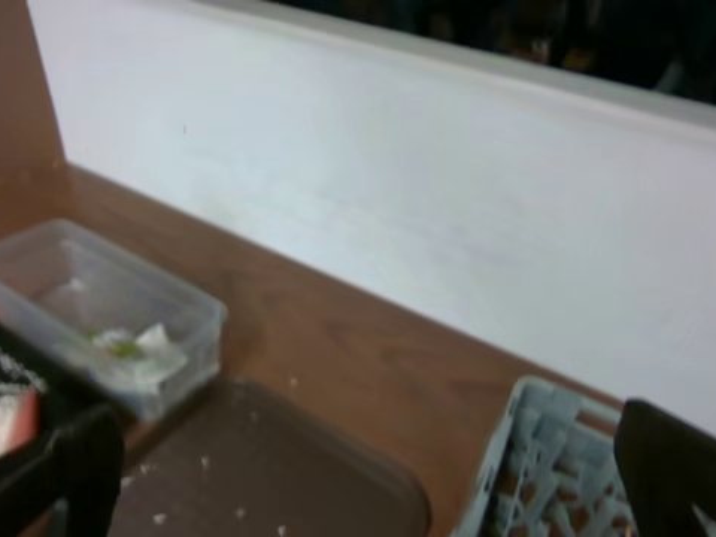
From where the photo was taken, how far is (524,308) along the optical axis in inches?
25.93

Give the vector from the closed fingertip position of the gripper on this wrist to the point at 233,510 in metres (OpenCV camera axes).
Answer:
(-0.125, 0.205, 0.385)

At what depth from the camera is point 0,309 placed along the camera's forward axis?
61.4 centimetres

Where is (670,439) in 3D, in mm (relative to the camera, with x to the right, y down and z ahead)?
(51, 28, 77)

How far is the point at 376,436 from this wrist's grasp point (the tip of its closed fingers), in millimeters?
502

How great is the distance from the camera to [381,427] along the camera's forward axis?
58.0 cm

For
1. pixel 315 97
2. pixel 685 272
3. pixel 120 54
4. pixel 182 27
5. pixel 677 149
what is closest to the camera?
pixel 677 149

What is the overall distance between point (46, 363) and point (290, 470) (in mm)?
328

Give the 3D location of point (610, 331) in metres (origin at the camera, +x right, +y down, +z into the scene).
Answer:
(0.326, 0.081, 0.613)

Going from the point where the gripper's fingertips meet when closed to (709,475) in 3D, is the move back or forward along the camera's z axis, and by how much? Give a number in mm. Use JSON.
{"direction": "back", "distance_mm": 25}

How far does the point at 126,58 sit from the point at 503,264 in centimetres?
69.3

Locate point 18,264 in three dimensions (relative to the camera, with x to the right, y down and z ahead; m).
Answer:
(-0.450, -0.005, 0.649)

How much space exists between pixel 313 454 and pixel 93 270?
0.416 metres

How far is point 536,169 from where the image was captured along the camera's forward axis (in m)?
0.564

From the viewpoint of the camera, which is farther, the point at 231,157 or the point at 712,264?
the point at 231,157

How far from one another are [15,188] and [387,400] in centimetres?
81.9

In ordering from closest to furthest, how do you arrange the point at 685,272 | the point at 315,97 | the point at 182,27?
the point at 685,272 → the point at 315,97 → the point at 182,27

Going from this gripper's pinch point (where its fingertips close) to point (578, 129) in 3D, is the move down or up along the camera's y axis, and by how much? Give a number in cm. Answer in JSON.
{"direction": "up", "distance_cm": 18.7}

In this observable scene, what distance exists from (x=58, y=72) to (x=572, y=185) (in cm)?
92.4

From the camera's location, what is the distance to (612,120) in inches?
19.76

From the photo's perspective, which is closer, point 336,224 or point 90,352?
point 90,352

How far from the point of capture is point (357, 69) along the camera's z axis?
616mm

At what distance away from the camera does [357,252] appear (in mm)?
760

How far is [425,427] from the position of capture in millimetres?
587

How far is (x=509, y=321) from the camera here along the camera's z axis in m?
0.680

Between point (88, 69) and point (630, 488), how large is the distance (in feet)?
3.344

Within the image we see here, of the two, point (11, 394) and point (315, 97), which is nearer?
point (11, 394)
